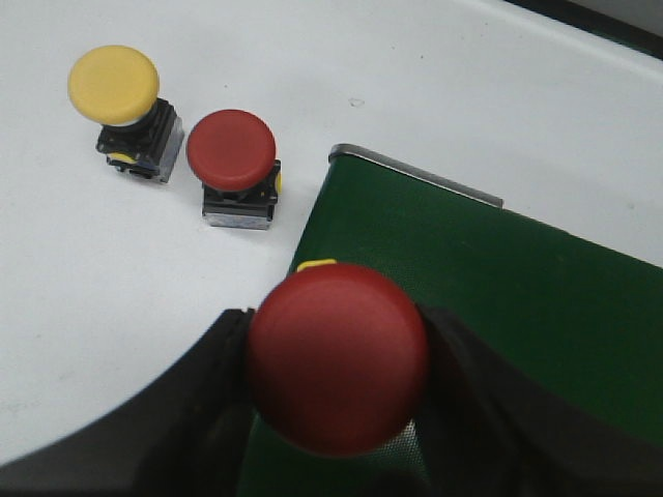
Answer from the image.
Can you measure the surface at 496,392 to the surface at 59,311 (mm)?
approximately 245 millimeters
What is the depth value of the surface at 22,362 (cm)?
approximately 25.3 centimeters
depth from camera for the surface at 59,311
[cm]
approximately 26.2 centimeters
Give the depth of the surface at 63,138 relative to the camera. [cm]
approximately 29.0 centimeters
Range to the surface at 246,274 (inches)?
approximately 10.9 inches
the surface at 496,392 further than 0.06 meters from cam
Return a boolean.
true
